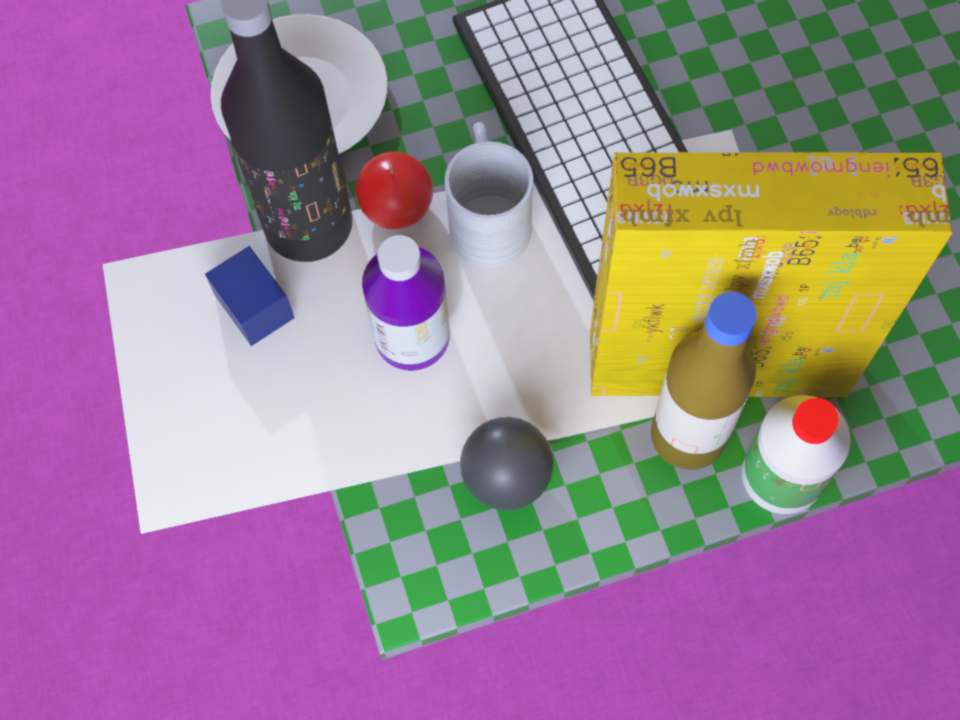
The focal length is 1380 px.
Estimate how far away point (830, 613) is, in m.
1.96
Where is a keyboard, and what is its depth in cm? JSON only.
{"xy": [567, 105], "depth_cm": 118.4}
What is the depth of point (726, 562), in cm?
198.6
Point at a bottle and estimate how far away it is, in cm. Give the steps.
Pixel: (706, 386)
Edge pixels: (668, 367), (748, 393)
Apparent size = sqrt((748 - 668)^2 + (393 - 367)^2) = 84 px
Actual size ≈ 5.7 cm
Distance = focal length * actual size / apparent size = 1380 * 5.7 / 84 = 93.6 cm
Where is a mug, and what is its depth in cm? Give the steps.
Pixel: (489, 192)
Edge pixels: (489, 142), (489, 267)
Apparent size = 267 - 142 = 125 px
Actual size ≈ 10.4 cm
Distance = focal length * actual size / apparent size = 1380 * 10.4 / 125 = 114.8 cm
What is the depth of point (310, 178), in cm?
103.5
